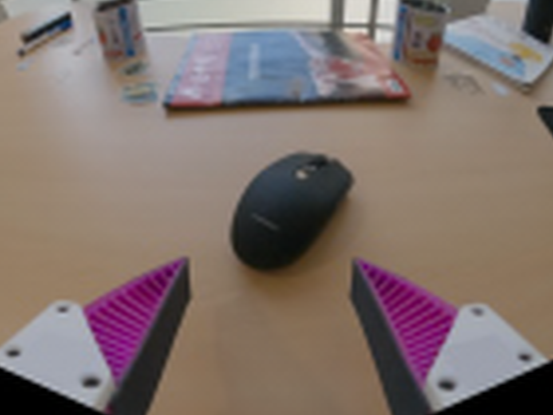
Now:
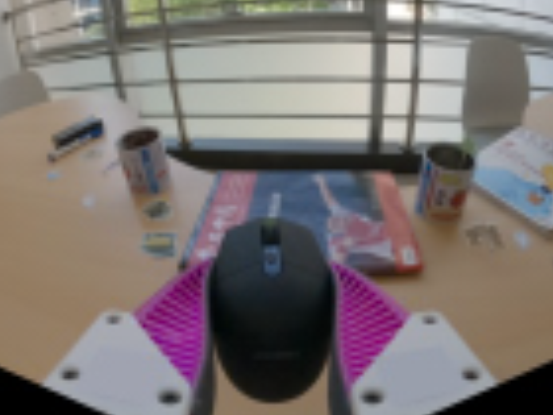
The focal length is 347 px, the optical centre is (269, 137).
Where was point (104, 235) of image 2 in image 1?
[81, 96]
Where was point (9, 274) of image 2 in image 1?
out of view
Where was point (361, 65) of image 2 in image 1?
out of view
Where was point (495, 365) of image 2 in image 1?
[504, 184]
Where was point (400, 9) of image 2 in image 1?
out of view
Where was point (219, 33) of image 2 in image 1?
out of view
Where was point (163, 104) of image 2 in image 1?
hidden
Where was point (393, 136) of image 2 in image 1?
hidden
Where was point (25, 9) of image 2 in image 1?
out of view
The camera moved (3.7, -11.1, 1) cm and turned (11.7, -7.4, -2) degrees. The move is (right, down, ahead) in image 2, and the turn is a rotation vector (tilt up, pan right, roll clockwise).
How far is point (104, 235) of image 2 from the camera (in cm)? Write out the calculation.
Same point in image 1: (81, 96)
Lens distortion: too large to triangulate
Depth ≈ 43.3 cm
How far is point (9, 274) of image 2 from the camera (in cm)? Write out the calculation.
Same point in image 1: out of view, so can't triangulate
Depth ≈ 34.8 cm
